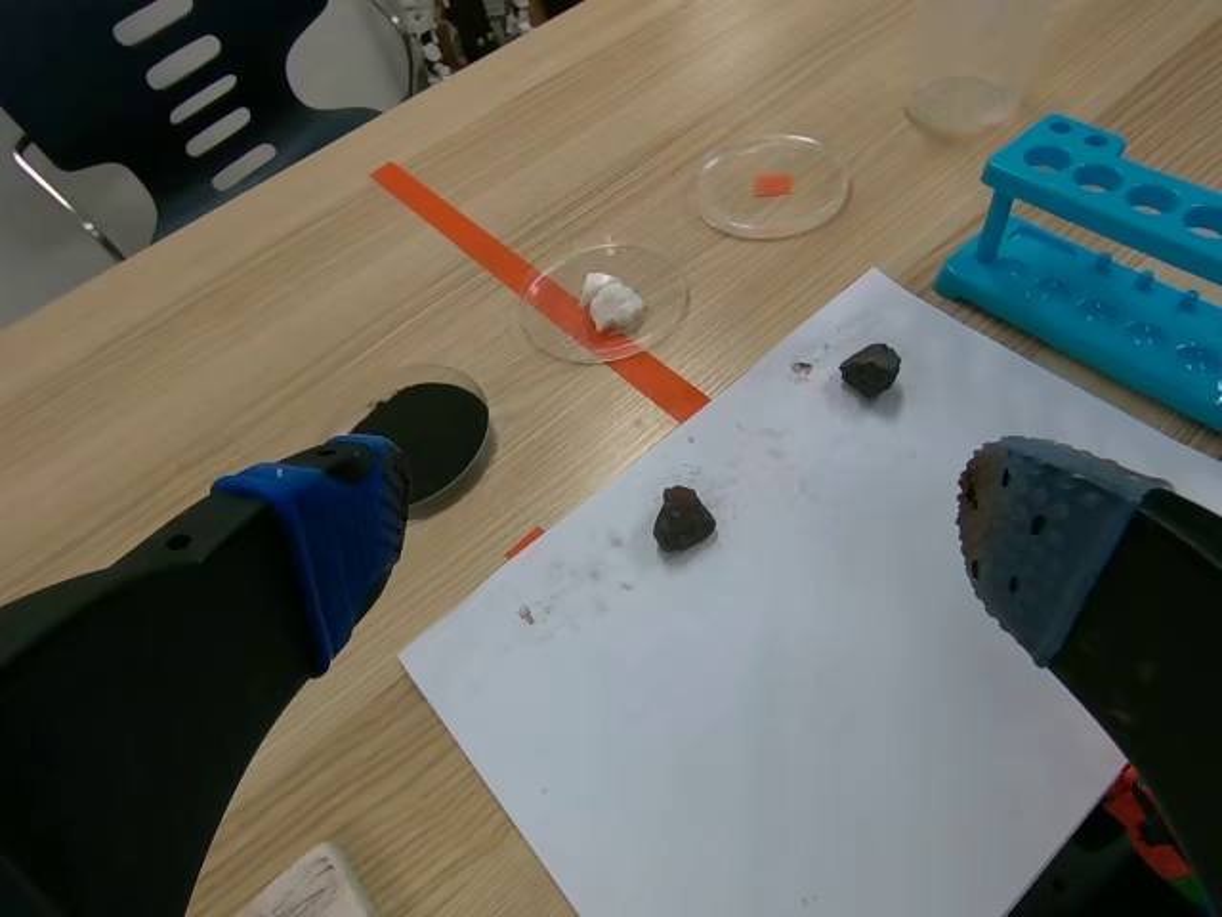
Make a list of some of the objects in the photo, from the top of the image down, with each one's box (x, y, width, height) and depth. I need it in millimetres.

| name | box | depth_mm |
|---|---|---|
| clear plastic cup | [905, 0, 147, 134] | 425 |
| dark blue chair | [0, 0, 378, 260] | 1031 |
| blue test tube rack | [934, 115, 288, 317] | 324 |
| clear petri dish | [693, 136, 157, 103] | 449 |
| clear petri dish | [521, 243, 168, 120] | 412 |
| white paper sheet | [401, 271, 817, 646] | 283 |
| white chunk | [588, 279, 55, 53] | 390 |
| dark rock | [840, 344, 61, 55] | 335 |
| clear petri dish | [328, 365, 167, 157] | 376 |
| dark rock | [653, 485, 63, 67] | 307 |

